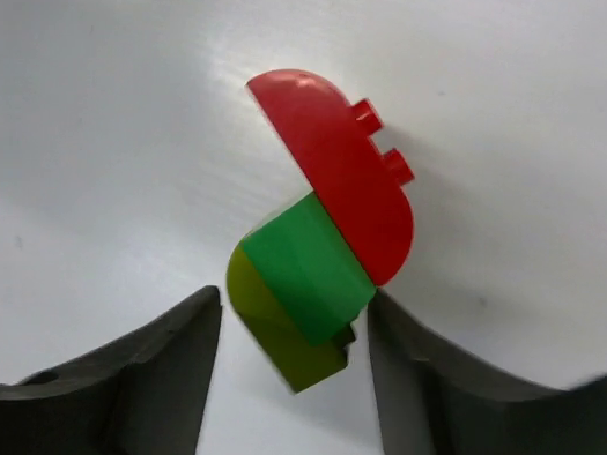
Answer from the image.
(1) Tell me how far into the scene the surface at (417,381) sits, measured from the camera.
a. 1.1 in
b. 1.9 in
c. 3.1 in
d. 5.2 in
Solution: c
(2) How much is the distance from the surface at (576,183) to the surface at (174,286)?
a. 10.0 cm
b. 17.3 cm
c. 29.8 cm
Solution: b
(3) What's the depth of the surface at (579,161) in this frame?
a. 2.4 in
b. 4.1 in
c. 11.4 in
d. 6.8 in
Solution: d
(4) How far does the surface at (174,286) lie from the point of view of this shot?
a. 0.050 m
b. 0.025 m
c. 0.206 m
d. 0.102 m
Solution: c
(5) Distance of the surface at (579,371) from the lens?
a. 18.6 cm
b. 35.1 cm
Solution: a
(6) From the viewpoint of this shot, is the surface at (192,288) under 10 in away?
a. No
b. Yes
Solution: b
